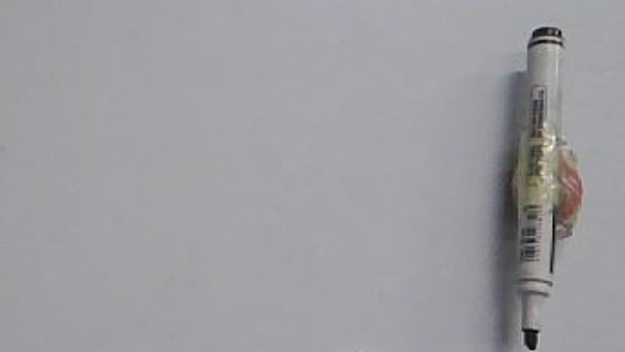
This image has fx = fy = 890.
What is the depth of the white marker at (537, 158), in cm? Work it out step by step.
True span ≈ 13.5 cm
Opposite edges: (532, 349), (542, 28)
Apparent span = √((542 − 532)² + (349 − 28)²) = 321 px
Depth = focal length × true span ÷ apparent span = 890 × 13.5 ÷ 321 = 37.4 cm
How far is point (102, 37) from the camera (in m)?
0.38
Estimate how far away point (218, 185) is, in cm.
36.6
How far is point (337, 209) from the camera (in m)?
0.37
